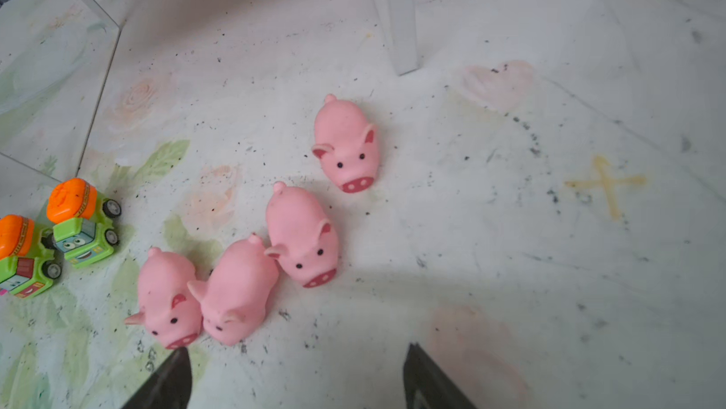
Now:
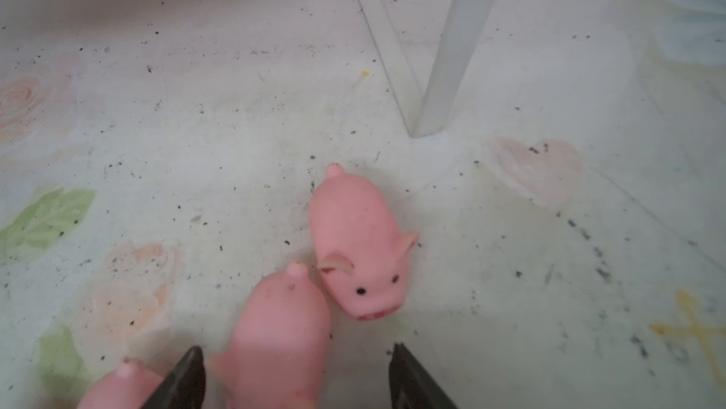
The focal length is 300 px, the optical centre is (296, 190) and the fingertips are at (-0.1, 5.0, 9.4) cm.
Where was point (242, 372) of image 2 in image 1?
[272, 226]
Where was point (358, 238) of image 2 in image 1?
[339, 133]
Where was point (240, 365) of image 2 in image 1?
[270, 223]
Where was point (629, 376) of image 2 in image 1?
[540, 215]
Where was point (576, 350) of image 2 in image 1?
[502, 202]
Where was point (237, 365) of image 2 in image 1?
[269, 223]
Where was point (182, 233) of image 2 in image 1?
[241, 157]
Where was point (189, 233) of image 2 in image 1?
[245, 158]
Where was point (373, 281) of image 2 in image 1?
[347, 157]
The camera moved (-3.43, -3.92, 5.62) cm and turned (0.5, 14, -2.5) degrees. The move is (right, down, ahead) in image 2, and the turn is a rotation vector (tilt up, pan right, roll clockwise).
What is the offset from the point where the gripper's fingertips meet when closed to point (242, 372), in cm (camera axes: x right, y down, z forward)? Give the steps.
Same point in image 1: (272, 226)
Lens distortion: small
Without the rotation = (272, 226) rotated by (-0.5, -14, 2.5) degrees = (193, 228)
Disparity in y = 228 − 372 = -144 px
Pixels from centre = 228 − 190 = 38 px
Depth = (focal length × move down − pixels from centre × move ahead) ÷ disparity = (300 × (-3.92) − 38 × 5.62) ÷ (-144) = (-1176 − 213.56) ÷ (-144) = -1389.56 ÷ (-144) = 9.6 cm
Right of the camera ≈ -1.7 cm
Down from the camera ≈ 5.4 cm
Offset = (right, down, depth) − fingertips = (-1.7, 5.4, 9.6) − (-0.1, 5.0, 9.4) = (-1.6, 0.4, 0.2) cm
Between the fingers? yes
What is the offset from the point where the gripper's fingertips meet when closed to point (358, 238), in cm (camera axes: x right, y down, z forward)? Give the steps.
Same point in image 1: (339, 133)
Lens distortion: small, but non-square pixels can throw off triangulation
Depth ≈ 9.7 cm
Right of the camera ≈ 2.0 cm
Down from the camera ≈ 1.4 cm
Offset = (right, down, depth) − fingertips = (2.0, 1.4, 9.7) − (-0.1, 5.0, 9.4) = (2.1, -3.6, 0.3) cm
Between the fingers? no
